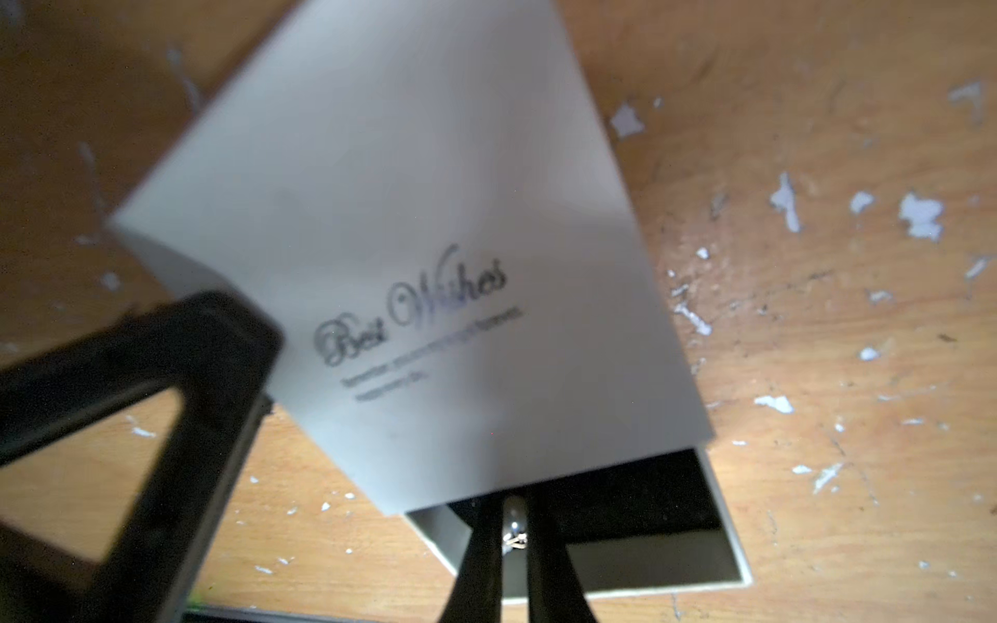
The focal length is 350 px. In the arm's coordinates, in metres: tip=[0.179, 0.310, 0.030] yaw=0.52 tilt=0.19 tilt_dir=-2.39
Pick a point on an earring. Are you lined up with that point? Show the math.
Earring: pixel (514, 538)
Spot straight below the gripper: (518, 512)
Error right in the image ≈ 0.000 m
Error up in the image ≈ -0.010 m
Image right, in the arm's axes = (cos(yaw), sin(yaw)) = (cos(0.52), sin(0.52)) = (0.868, 0.497)
Image up, in the arm's axes = (-sin(yaw), cos(yaw)) = (-0.497, 0.868)
Move = error right · image right + error up · image up = 0.000 · (0.868, 0.497) + (-0.010) · (-0.497, 0.868) = (0.005, -0.009) m
Target = tip + move = (0.179, 0.310) + (0.005, -0.009) = (0.184, 0.301) m
Distance to move = √(0.005² + (-0.009)²) = 0.010 m
Lined up (within 0.02 m)? 0.010 < 0.02, so yes
